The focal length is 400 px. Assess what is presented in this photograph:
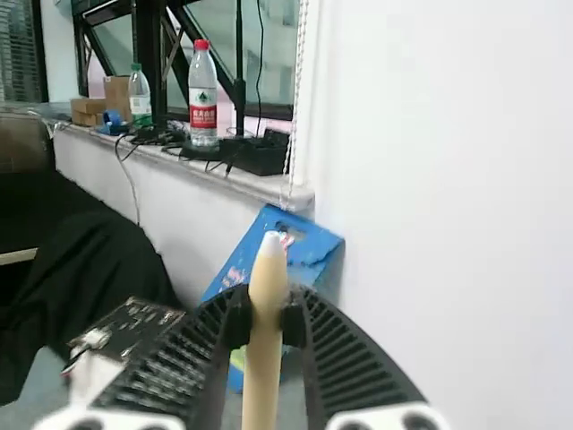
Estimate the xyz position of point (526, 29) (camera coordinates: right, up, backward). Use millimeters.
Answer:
(229, 185, -400)

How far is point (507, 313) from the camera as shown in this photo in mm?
448

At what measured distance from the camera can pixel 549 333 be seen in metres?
0.418

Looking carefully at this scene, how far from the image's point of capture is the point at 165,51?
5.191ft

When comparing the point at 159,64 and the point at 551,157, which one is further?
the point at 159,64

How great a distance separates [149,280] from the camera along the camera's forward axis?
852mm

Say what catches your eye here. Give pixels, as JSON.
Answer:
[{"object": "cream pen", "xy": [267, 263]}]

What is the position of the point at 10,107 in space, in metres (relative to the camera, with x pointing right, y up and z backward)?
(-1.539, 0.582, -2.179)

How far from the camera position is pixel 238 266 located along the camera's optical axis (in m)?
0.703

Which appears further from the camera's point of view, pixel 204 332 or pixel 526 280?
pixel 526 280

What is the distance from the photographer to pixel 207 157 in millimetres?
953

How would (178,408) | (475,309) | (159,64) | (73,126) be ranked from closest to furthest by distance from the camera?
(178,408) < (475,309) < (159,64) < (73,126)

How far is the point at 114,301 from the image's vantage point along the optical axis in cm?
84.9

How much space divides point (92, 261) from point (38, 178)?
4.654 ft

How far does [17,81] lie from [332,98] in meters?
2.372

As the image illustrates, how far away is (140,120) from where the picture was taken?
1.423m

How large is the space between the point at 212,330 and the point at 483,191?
0.419 metres

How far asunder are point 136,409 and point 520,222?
440mm
